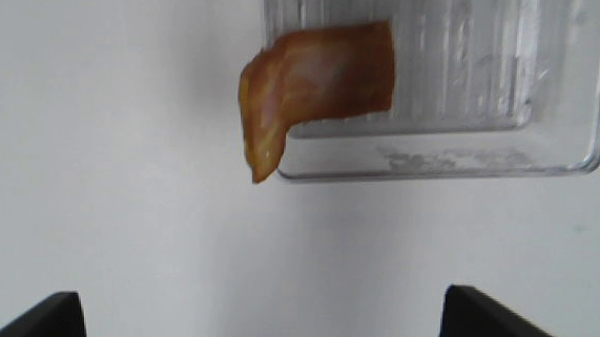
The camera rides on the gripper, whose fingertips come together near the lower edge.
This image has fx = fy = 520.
sideways offset of the bacon strip from fingertips ... right: 0.033 m
the bacon strip vertical alignment error from the gripper axis, hand camera ... up: 0.037 m
forward reach from the jaw tips to the bacon strip ... 0.145 m
